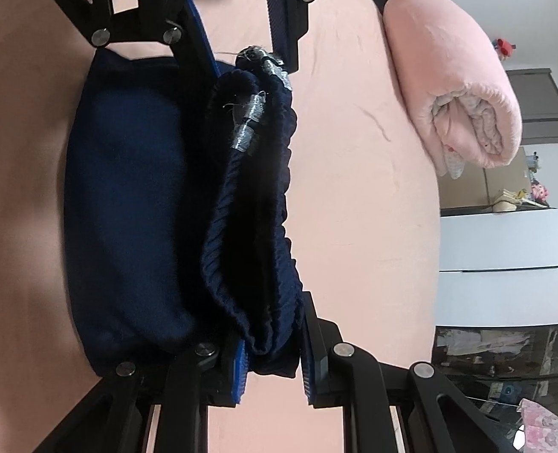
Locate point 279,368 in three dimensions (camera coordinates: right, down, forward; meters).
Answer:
(0.000, 0.056, 0.091)

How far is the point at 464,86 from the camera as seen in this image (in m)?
0.474

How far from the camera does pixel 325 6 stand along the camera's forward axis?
33.2cm

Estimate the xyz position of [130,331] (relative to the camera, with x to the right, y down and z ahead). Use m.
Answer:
(-0.062, 0.044, 0.089)

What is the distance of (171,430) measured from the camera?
0.132ft

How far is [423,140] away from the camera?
787 millimetres

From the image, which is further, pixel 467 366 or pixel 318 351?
pixel 467 366

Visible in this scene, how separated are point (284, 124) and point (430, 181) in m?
0.952

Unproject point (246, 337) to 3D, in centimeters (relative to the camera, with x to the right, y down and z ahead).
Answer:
(-1.2, 3.9, 8.5)

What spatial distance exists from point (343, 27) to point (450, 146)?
64.1 cm

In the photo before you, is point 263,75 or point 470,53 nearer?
point 263,75

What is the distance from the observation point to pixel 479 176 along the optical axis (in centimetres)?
142.8

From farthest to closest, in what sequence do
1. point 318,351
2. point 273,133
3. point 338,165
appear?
1. point 338,165
2. point 273,133
3. point 318,351

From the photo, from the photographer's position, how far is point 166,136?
4.36 inches

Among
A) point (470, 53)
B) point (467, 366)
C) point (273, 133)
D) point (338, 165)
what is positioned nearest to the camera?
point (273, 133)

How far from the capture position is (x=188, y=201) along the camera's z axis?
0.366 ft

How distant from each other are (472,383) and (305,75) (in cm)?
215.9

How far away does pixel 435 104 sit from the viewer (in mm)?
616

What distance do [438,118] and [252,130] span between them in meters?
0.833

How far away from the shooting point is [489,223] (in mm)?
1341

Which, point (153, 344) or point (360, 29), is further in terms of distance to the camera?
point (360, 29)

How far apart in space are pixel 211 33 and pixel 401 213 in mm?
465

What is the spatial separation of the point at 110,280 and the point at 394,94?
0.725 m
